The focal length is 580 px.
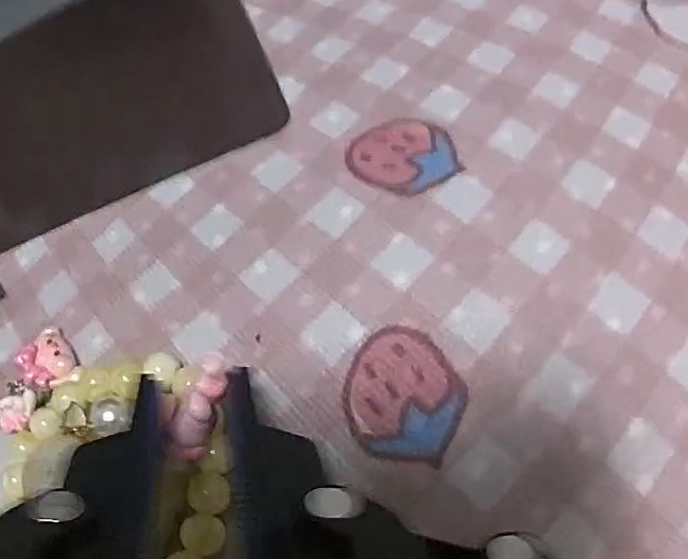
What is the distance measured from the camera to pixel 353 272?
5.67 inches

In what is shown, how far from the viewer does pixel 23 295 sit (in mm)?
164

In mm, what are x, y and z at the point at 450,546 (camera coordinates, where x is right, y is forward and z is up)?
(17, 79, -38)

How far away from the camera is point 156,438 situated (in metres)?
0.095

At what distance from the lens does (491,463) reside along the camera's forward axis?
4.51 inches

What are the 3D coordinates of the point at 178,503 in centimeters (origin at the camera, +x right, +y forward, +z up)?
(-3.3, 11.6, -4.9)

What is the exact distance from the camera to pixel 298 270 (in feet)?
0.484

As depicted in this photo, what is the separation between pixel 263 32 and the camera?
0.663 feet

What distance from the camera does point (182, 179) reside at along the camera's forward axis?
0.173 m

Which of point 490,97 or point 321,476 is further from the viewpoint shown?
point 490,97

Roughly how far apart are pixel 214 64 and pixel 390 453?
0.346 feet

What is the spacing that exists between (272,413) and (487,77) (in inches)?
4.51

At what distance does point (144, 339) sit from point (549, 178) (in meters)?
0.114

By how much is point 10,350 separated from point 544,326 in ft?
0.484

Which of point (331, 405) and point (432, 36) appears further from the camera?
point (432, 36)

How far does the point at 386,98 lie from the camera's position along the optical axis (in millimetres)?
171

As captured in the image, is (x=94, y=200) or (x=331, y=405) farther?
(x=94, y=200)

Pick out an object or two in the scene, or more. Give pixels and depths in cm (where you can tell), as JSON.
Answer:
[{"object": "tablecloth", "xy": [577, 241], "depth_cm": 13.5}, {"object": "yellow bead bracelet", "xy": [199, 523]}]
